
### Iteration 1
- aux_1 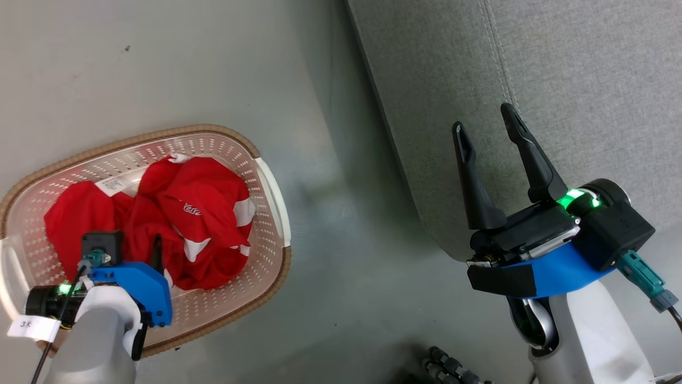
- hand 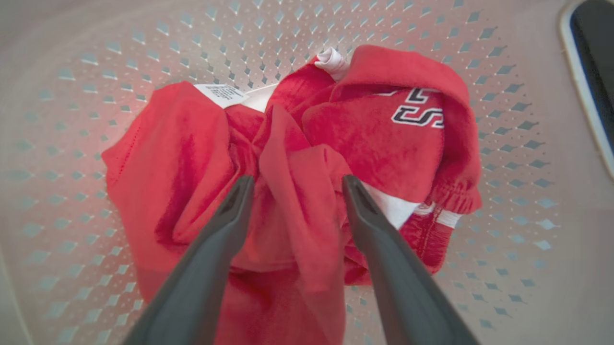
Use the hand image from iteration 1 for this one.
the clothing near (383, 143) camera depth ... 11.9 cm.

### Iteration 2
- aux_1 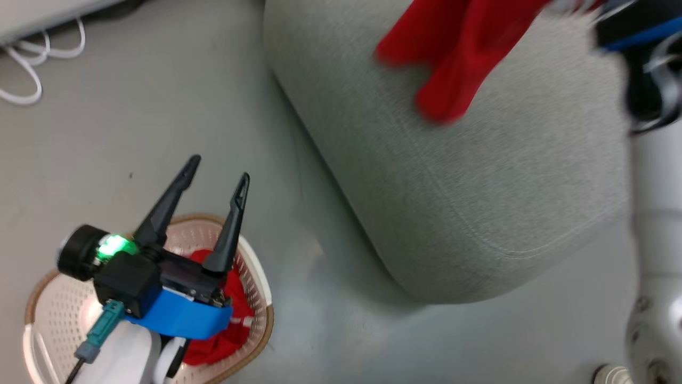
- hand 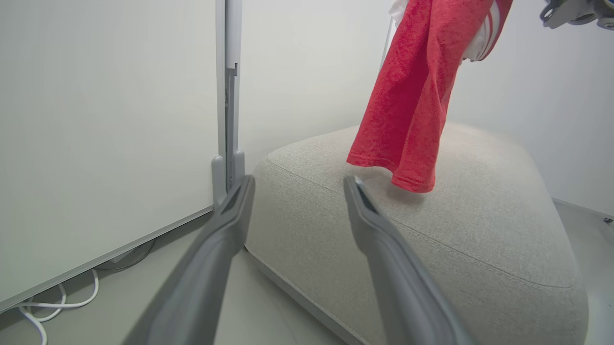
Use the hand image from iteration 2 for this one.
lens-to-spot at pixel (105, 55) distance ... 40.2 cm.
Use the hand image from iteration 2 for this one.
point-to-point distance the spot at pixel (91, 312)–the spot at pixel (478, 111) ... 152.7 cm.
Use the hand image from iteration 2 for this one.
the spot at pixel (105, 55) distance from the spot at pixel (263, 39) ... 38.7 cm.
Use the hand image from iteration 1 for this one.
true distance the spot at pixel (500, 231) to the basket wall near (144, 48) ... 24.7 cm.
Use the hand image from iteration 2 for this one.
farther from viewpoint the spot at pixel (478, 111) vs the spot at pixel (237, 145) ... The spot at pixel (478, 111).
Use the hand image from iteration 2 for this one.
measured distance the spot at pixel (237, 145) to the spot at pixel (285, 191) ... 37.6 cm.
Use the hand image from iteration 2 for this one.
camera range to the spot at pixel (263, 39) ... 66.0 cm.
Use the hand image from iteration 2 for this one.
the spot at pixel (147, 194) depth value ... 54.8 cm.
